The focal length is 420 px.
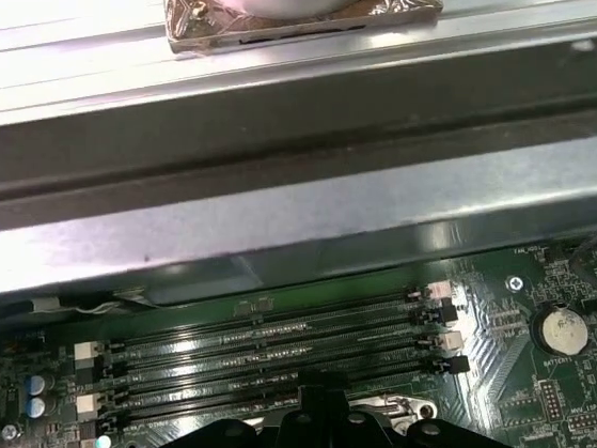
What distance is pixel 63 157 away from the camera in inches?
1.85

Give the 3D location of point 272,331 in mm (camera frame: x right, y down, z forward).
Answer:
(-11, 48, 189)

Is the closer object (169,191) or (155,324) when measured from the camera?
(169,191)

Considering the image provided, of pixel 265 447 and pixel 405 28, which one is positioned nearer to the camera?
pixel 265 447

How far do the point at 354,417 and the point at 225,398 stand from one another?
0.083m

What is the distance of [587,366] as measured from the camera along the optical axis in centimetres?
18.7

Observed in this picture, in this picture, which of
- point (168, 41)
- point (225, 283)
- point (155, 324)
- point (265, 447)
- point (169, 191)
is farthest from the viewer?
point (168, 41)

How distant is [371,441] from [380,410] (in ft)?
0.273

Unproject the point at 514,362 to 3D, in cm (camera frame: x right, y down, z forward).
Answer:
(9.7, 6.2, 18.7)

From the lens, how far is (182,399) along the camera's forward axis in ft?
0.600

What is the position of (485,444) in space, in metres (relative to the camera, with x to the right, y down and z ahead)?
(0.046, 0.054, 0.102)

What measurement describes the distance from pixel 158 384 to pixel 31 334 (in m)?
0.064

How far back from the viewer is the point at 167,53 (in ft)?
0.809

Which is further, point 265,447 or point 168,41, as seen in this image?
point 168,41

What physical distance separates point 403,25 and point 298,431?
0.232 m

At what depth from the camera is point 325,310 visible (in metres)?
0.191

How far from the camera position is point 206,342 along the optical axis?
0.617 feet

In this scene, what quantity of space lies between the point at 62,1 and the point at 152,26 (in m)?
0.060

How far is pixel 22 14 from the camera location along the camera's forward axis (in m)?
0.252

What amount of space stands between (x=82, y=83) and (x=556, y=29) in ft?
0.908

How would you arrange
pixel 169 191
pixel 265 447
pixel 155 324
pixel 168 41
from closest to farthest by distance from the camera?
pixel 169 191
pixel 265 447
pixel 155 324
pixel 168 41

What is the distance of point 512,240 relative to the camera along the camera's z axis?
18.6cm

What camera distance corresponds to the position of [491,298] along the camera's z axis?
0.635ft
